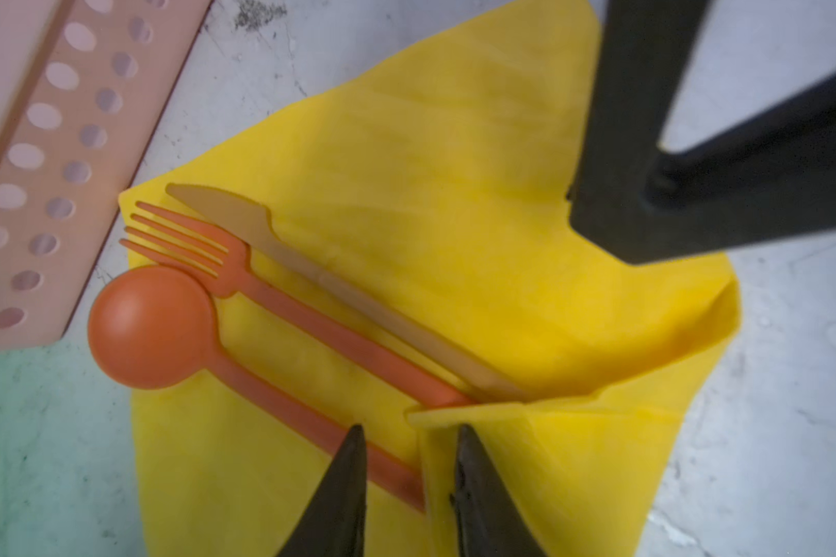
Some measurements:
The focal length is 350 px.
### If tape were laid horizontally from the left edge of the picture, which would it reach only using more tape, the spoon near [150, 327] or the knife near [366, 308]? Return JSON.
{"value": "the knife"}

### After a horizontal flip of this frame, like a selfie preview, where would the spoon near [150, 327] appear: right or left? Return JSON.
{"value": "right"}

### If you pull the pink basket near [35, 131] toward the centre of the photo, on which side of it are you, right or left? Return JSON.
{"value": "right"}

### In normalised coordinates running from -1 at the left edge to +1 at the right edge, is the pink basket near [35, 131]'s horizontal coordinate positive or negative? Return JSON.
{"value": "negative"}

